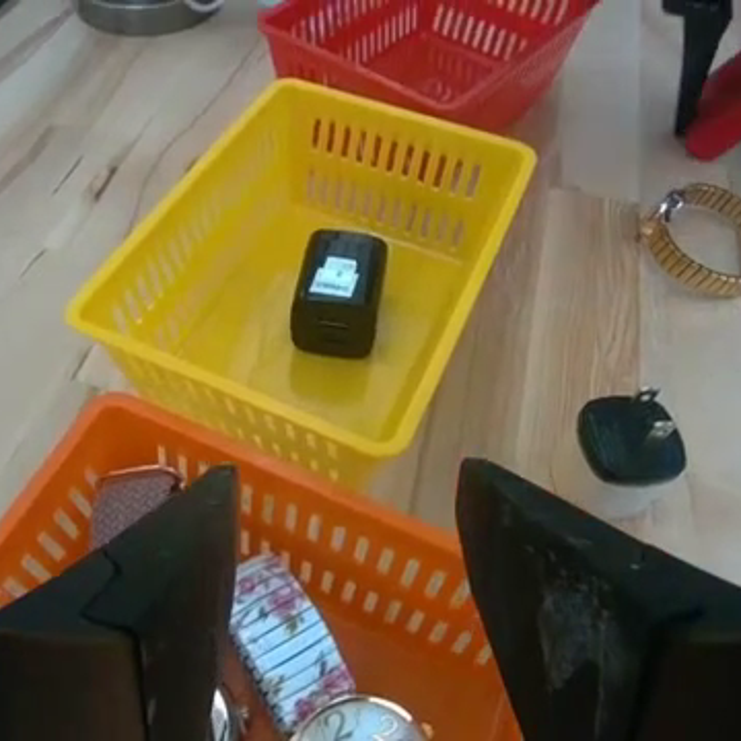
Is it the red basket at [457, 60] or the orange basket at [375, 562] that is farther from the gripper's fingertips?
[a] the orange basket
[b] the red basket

b

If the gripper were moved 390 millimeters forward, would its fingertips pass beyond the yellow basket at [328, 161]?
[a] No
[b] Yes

b

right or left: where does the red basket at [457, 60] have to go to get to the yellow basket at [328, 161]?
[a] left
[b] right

a

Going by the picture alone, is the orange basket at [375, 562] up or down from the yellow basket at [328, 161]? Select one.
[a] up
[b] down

b

